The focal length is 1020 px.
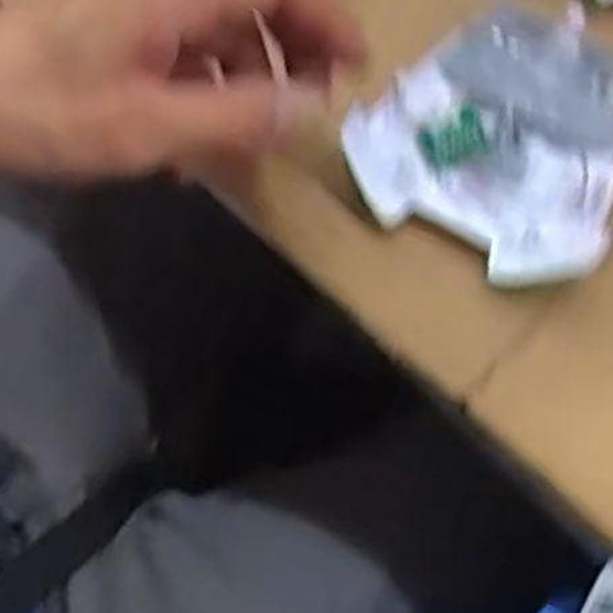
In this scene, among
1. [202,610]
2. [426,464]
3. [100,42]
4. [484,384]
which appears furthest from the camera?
[426,464]

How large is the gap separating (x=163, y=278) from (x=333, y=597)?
0.213 m

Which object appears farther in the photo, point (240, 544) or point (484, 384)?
point (240, 544)

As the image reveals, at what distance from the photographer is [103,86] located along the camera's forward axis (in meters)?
0.314

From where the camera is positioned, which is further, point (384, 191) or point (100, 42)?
point (384, 191)

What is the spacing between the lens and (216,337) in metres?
0.606

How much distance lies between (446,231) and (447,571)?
32.2 cm

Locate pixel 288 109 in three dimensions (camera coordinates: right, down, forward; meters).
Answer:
(-0.006, -0.064, 0.341)

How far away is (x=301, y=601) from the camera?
468mm

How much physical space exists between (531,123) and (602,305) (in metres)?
0.075

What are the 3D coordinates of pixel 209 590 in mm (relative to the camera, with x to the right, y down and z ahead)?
(-45, 132, 462)

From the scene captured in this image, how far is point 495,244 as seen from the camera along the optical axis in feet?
1.232

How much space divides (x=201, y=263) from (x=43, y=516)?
0.183 m

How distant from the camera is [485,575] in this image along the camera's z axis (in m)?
0.629

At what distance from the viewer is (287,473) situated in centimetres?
63.9

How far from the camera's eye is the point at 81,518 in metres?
0.457

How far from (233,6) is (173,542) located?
271 millimetres

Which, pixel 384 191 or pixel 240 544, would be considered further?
pixel 240 544

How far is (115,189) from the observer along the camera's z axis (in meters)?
0.552

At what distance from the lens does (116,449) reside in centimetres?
51.6

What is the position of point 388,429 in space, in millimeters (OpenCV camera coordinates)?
(50, 75, 617)

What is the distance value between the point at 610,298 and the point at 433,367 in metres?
0.078

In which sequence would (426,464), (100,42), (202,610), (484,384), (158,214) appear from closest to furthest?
1. (100,42)
2. (484,384)
3. (202,610)
4. (158,214)
5. (426,464)
